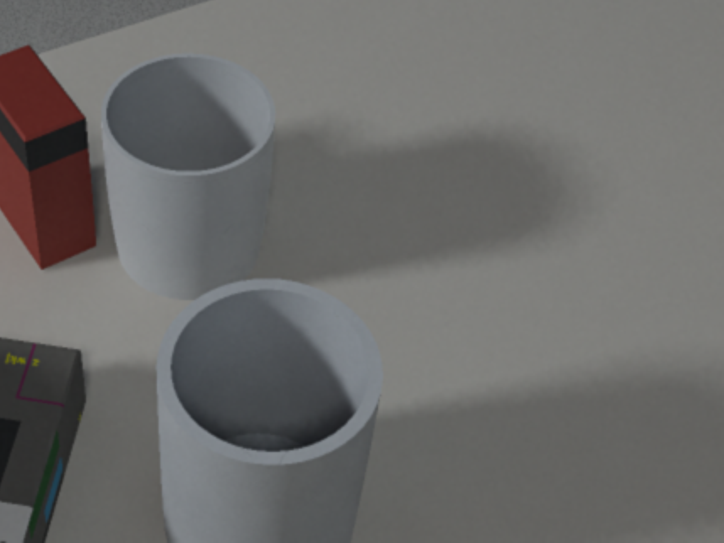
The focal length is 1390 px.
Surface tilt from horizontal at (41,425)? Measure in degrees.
0
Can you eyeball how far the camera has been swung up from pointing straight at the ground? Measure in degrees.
40
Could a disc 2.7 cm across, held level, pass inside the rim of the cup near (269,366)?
Yep
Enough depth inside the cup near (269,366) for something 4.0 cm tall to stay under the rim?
Yep
